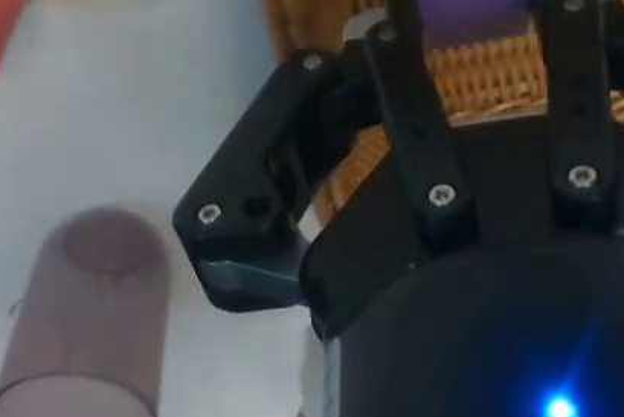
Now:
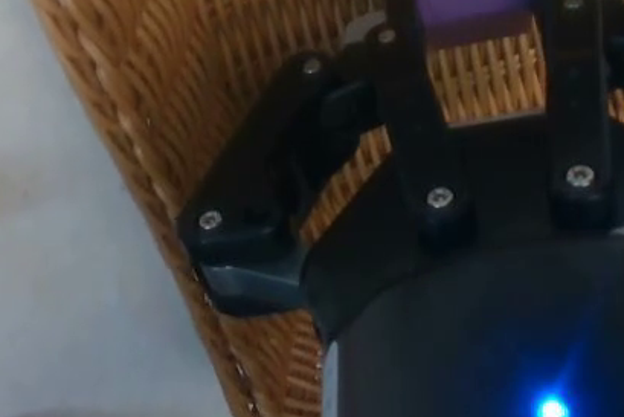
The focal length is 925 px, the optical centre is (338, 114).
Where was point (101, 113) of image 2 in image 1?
out of view
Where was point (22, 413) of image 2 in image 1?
[114, 200]
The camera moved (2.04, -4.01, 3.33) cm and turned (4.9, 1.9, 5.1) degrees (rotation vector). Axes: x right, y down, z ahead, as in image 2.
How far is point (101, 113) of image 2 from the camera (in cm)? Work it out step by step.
In image 1: out of view, so can't triangulate
Depth by eye ≈ 24.9 cm
